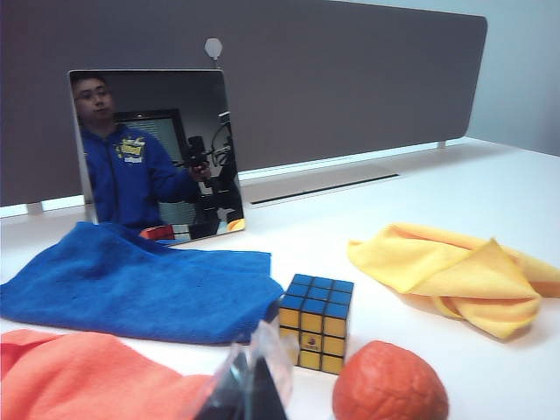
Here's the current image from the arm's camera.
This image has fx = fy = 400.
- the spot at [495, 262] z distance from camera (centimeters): 42.7
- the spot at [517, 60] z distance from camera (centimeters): 125.5
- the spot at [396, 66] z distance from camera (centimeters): 92.9
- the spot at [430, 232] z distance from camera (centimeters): 47.5
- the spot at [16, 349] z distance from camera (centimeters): 32.4
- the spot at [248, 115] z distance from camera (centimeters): 76.9
